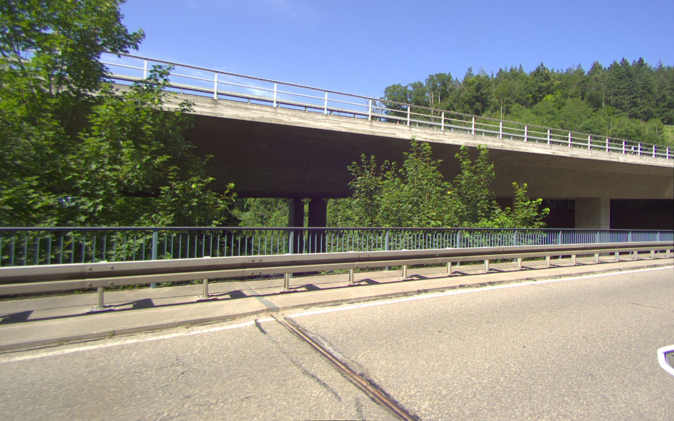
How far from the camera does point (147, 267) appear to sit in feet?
15.2

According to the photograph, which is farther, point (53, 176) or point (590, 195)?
point (590, 195)

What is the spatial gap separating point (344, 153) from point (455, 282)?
1445 centimetres

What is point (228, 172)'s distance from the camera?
17921 mm

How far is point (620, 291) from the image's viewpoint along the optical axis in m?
6.81

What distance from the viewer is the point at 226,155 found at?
57.3 ft

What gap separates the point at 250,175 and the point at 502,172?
64.9ft

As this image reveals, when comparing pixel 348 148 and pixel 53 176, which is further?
pixel 348 148

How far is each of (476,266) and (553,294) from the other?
2351 mm

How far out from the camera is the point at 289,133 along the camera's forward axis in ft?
56.2

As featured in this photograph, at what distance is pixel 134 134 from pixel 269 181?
11.6 m

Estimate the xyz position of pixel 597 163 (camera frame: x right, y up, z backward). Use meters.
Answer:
(22.21, 4.10, -29.75)

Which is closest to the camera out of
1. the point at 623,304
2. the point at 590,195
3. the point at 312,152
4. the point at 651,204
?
the point at 623,304

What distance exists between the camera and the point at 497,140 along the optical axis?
814 inches

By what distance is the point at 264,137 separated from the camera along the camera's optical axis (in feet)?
58.1

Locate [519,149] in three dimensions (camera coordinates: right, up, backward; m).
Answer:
(11.90, 4.02, -22.85)

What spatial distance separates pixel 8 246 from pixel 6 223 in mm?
440

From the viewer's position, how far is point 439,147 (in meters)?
21.4

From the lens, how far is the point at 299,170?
19634 mm

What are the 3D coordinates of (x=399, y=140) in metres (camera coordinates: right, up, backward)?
(3.36, 3.89, -19.28)

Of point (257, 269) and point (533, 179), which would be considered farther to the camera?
point (533, 179)

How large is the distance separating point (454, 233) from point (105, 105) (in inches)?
378

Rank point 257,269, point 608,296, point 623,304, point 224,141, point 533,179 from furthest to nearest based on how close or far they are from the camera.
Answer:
point 533,179 > point 224,141 > point 608,296 > point 623,304 > point 257,269
